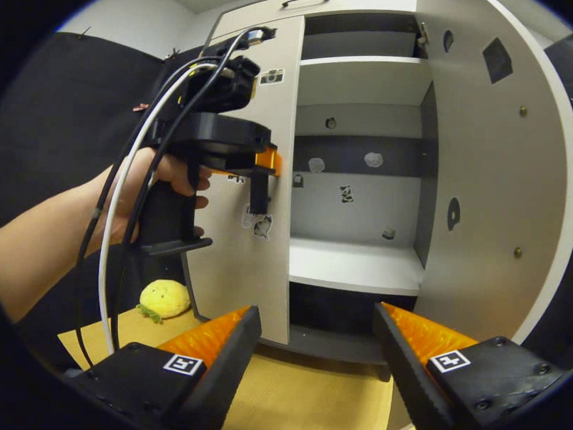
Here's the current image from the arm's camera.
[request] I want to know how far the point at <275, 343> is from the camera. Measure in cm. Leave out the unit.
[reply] 44.1
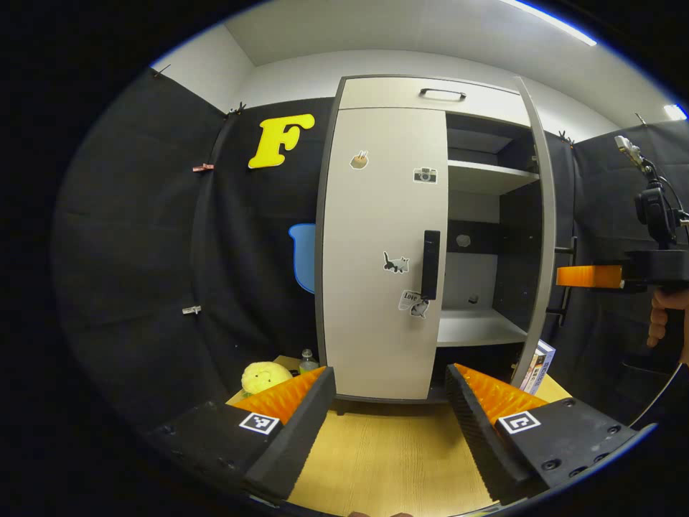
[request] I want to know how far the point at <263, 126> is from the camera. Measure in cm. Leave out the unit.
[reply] 88.8
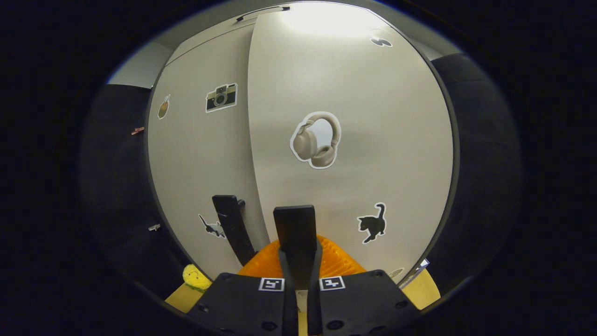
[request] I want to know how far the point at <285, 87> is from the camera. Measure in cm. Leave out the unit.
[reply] 12.0
